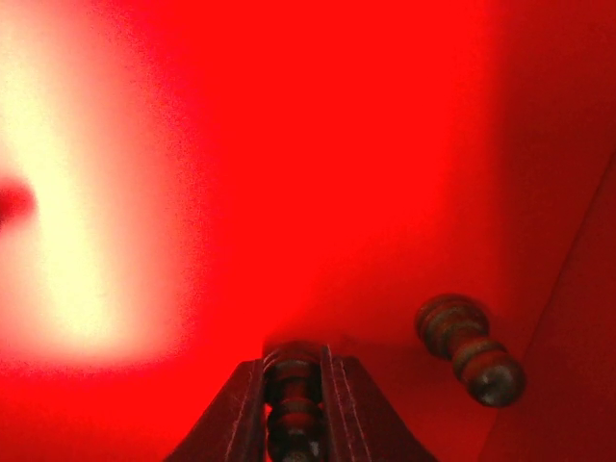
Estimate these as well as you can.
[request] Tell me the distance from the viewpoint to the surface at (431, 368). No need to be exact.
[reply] 10 centimetres from the camera.
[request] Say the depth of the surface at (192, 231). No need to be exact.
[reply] Somewhere near 9 centimetres.
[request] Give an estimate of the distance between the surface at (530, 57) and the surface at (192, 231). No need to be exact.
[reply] About 8 centimetres apart.
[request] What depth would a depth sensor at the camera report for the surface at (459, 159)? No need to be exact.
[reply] Approximately 9 centimetres.
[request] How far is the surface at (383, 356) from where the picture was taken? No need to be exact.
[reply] I'd estimate 10 centimetres.
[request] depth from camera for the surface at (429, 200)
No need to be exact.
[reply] Depth: 9 centimetres.
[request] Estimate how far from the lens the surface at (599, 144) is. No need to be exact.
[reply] Roughly 9 centimetres.
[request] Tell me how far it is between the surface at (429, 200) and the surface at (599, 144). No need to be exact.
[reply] ~4 centimetres
